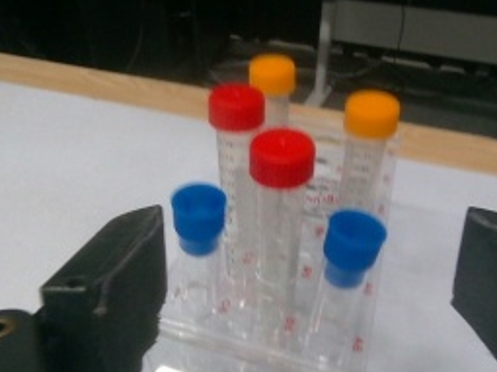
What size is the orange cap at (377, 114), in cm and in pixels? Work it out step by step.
Real span: about 2.0 cm
Endpoints: (345, 114), (398, 114)
Span in pixels = 398 - 345 = 53 px
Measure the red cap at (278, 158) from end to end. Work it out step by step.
Real span: about 2.0 cm
Endpoints: (250, 158), (314, 158)
Span in pixels = 314 - 250 = 64 px
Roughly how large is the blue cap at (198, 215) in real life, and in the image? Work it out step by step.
Real span: about 2.1 cm
Endpoints: (198, 184), (198, 254)
Span in pixels = 254 - 184 = 70 px
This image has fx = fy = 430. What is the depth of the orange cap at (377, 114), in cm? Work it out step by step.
Depth = focal length * real span / span in pixels = 430 * 2.0 / 53 = 16.2 cm
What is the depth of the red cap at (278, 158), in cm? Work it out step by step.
Depth = focal length * real span / span in pixels = 430 * 2.0 / 64 = 13.4 cm
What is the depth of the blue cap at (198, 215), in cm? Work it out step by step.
Depth = focal length * real span / span in pixels = 430 * 2.1 / 70 = 12.9 cm
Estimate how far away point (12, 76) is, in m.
0.50
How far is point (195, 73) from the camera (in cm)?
175.8
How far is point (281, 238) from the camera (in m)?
0.15
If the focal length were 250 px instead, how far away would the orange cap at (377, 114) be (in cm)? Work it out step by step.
Depth = focal length * real span / span in pixels = 250 * 2.0 / 53 = 9.4 cm
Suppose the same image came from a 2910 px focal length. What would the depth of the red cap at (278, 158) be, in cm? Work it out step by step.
Depth = focal length * real span / span in pixels = 2910 * 2.0 / 64 = 90.9 cm
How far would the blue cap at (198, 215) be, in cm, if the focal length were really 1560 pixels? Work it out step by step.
Depth = focal length * real span / span in pixels = 1560 * 2.1 / 70 = 46.8 cm
